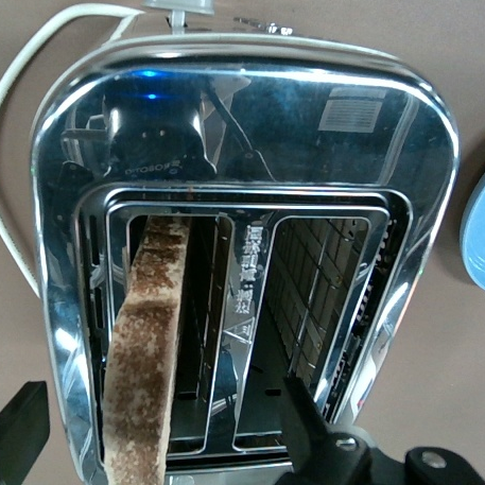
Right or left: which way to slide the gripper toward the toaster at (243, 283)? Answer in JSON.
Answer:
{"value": "right"}
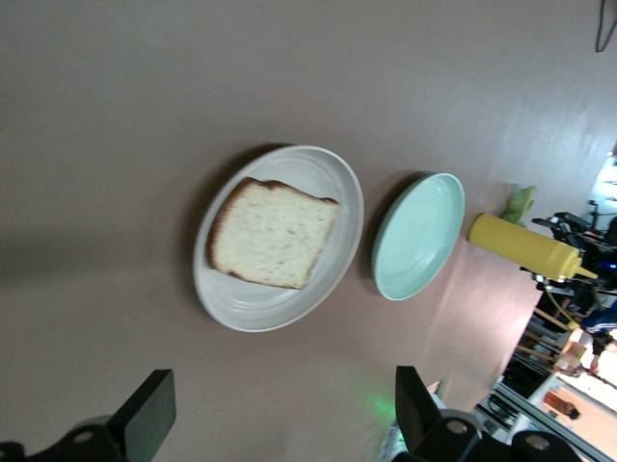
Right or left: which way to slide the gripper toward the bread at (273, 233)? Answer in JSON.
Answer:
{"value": "left"}
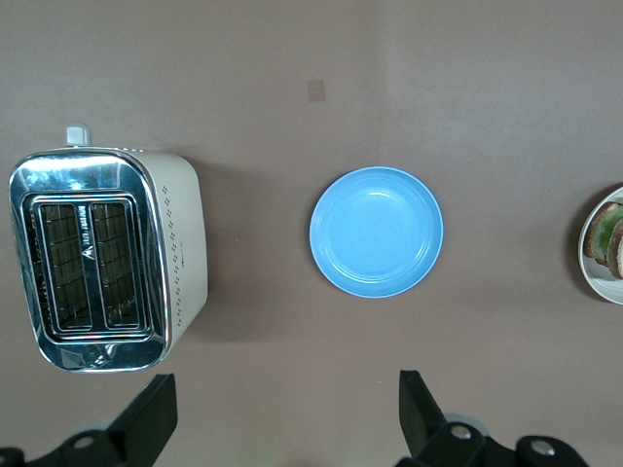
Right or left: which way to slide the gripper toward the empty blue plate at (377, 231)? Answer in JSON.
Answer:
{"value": "right"}
